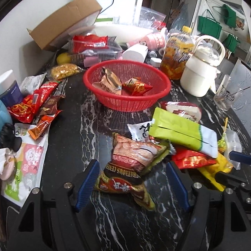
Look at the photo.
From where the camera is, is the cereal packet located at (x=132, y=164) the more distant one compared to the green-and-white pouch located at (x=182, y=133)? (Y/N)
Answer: N
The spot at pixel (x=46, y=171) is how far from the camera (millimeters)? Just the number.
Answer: 143
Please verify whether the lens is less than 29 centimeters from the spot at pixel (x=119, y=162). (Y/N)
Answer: Y
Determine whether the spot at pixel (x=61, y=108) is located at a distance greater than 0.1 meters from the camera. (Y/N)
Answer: Y
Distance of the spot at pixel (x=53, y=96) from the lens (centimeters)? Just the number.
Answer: 23.6
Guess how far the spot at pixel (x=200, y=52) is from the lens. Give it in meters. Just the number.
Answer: 0.225
